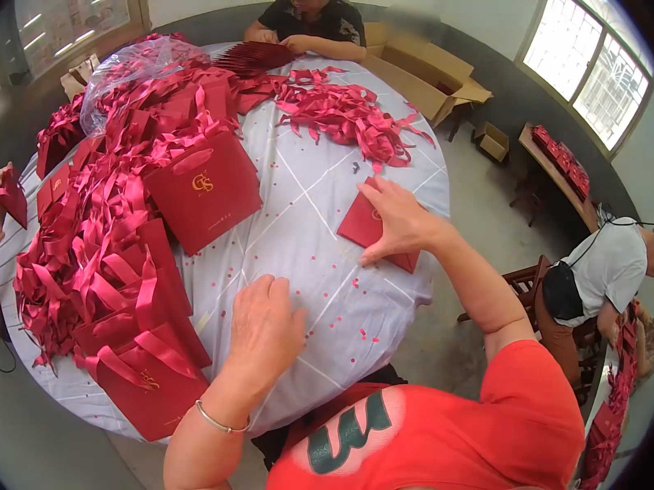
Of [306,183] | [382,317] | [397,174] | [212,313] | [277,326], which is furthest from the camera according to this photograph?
[397,174]

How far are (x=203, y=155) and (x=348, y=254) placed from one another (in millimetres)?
253

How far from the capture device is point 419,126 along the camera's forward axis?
0.61 metres

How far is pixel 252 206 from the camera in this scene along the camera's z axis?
0.39 metres

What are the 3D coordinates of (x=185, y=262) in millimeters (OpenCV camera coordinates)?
(-206, 25, 326)

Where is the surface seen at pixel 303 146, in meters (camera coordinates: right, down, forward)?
(-0.046, -0.201, 0.483)

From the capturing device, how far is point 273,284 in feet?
0.91

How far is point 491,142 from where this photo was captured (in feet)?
6.39

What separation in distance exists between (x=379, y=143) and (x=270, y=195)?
0.839ft

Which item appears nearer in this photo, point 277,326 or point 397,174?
point 277,326

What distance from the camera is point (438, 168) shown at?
529 mm

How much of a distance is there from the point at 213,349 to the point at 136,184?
9.99 inches

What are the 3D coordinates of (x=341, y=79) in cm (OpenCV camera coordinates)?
(5.6, -53.1, 68.4)

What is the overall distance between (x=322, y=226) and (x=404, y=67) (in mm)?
1487

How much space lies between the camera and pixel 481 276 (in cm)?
30.4

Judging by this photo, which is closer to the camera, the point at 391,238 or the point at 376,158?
the point at 391,238

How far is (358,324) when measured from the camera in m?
0.33

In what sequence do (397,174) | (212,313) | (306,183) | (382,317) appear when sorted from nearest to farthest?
(212,313) < (382,317) < (306,183) < (397,174)

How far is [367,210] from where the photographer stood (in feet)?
1.36

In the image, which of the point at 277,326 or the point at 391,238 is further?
the point at 391,238

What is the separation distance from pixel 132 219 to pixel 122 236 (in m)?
0.03

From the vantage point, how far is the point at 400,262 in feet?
1.26

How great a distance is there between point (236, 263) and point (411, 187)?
352 mm
